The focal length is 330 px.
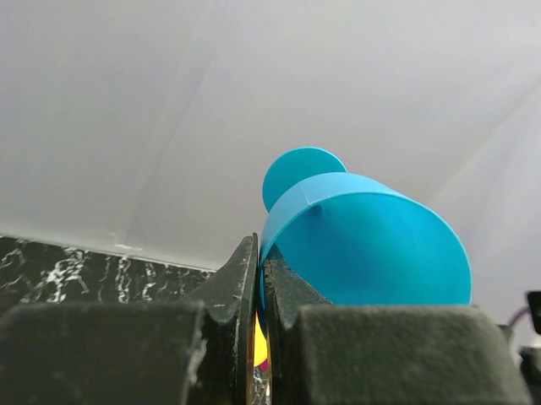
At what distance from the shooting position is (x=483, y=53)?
2.473ft

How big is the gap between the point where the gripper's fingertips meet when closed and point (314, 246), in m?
0.048

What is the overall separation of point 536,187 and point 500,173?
0.315 ft

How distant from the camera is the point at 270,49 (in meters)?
0.649

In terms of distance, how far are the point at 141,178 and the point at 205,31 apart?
33.4 centimetres

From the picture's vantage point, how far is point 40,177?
0.662 m

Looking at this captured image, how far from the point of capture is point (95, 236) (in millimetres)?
780

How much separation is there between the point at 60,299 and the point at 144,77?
456mm

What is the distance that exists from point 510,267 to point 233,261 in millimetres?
894

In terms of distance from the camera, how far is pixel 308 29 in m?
0.644

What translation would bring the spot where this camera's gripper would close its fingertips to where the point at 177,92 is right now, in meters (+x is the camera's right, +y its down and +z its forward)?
(-0.168, -0.240, 0.499)

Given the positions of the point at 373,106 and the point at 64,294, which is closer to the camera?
the point at 64,294

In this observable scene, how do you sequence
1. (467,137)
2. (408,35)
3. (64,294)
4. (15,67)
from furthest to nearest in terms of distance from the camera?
(467,137)
(408,35)
(64,294)
(15,67)

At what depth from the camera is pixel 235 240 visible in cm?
91.8

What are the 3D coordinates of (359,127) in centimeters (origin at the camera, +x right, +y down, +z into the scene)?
(23.3, -18.8, 80.7)

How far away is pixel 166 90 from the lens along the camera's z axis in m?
0.641

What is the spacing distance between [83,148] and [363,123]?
2.049 ft

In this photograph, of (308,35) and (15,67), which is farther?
(308,35)

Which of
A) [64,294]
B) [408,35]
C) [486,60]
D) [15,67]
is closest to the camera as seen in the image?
[15,67]

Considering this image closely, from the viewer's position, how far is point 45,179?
667 millimetres

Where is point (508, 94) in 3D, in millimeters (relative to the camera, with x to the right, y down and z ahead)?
(627, -283, 839)

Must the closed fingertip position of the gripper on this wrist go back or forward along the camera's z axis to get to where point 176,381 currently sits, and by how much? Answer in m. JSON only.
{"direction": "back", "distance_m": 0.118}

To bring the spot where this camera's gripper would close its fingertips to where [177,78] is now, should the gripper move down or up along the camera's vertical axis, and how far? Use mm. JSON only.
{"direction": "up", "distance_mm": 262}

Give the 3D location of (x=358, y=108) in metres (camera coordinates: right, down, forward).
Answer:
(0.222, -0.227, 0.775)

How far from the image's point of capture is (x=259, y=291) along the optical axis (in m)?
0.129

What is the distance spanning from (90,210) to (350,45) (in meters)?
0.666
